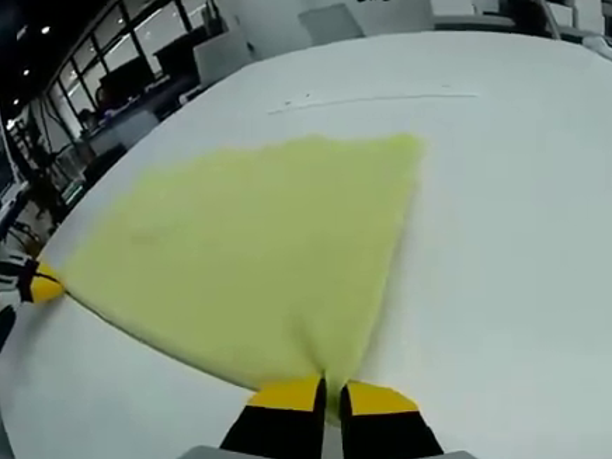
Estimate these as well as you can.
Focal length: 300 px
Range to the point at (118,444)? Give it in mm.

119 millimetres

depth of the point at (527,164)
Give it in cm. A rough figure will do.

18 centimetres

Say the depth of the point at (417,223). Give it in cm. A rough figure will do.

17 centimetres

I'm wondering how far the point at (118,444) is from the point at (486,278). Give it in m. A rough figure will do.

0.24 metres

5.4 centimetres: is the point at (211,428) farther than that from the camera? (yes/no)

yes

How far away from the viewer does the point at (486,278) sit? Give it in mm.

129 millimetres

